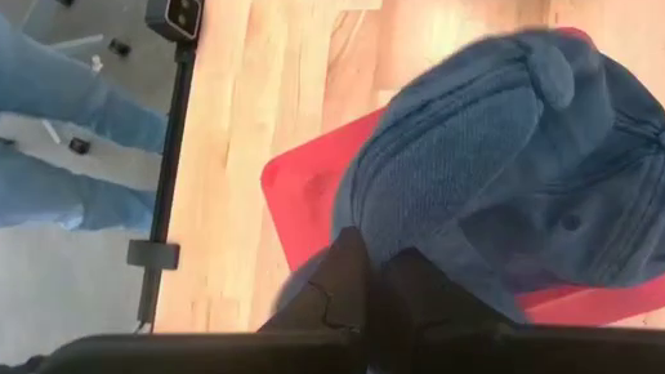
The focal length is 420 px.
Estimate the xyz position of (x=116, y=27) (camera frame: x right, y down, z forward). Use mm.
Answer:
(-821, -605, 1545)

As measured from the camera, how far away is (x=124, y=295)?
1.426 m

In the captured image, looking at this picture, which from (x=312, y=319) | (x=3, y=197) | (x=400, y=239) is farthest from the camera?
(x=3, y=197)

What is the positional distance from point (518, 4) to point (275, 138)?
0.248 metres

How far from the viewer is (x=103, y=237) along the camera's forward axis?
1477mm

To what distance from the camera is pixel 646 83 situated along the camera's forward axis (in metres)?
0.325

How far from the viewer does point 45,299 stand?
1517 millimetres

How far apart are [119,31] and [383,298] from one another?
1.777 meters

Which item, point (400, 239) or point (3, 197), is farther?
point (3, 197)

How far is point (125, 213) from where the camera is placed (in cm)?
113.7

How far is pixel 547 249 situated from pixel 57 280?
5.669 feet

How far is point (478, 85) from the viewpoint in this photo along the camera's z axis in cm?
10.0

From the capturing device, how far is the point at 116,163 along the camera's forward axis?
1.473 meters

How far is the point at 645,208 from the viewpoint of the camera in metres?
0.230

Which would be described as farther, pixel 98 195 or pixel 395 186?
pixel 98 195

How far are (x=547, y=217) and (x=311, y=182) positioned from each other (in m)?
0.182

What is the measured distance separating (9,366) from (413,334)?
0.612 m

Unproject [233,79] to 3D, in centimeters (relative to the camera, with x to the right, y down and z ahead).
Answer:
(-10.2, -11.1, 42.5)

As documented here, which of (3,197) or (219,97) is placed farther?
(3,197)

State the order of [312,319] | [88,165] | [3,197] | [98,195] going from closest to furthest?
[312,319]
[3,197]
[98,195]
[88,165]

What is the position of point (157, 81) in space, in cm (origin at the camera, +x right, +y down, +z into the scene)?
(-62.7, -37.7, 147.1)

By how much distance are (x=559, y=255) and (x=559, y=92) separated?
0.175m

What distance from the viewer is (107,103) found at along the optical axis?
104.9 centimetres
